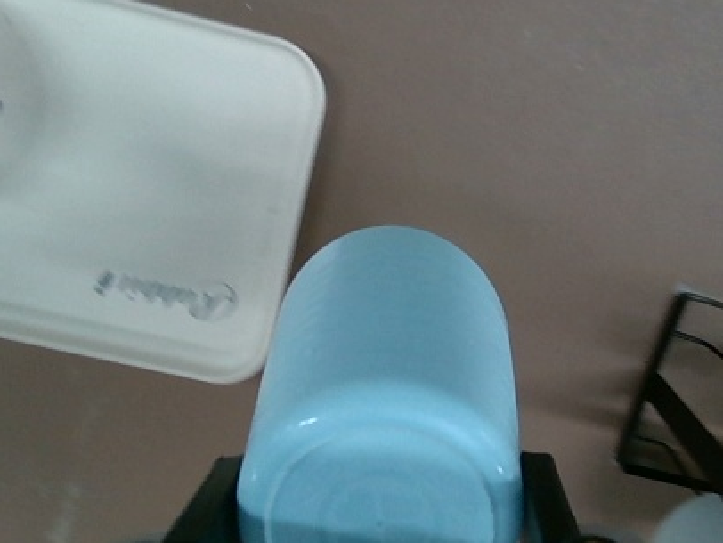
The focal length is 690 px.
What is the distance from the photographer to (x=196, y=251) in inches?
17.43

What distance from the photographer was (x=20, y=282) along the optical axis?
1.491 feet

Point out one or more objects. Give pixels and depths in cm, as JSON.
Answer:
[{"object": "light blue cup", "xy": [383, 451], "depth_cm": 13.3}]

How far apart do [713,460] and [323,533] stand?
0.291 metres

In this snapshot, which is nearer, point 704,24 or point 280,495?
point 280,495

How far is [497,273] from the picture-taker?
440mm

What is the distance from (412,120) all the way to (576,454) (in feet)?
0.841

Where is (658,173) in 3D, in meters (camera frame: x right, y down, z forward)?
(0.187, -0.062, 0.416)

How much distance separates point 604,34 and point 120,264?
12.99 inches

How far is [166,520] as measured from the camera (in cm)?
50.2

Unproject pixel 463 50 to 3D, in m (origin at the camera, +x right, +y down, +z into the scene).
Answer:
(0.061, -0.132, 0.401)

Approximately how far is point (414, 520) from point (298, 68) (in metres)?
0.321

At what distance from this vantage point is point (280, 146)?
0.420m

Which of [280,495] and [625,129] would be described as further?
[625,129]

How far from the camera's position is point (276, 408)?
0.142 m

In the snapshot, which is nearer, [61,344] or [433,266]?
[433,266]

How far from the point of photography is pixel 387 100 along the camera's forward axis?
0.412 meters

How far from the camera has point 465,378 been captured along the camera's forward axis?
14.4 cm
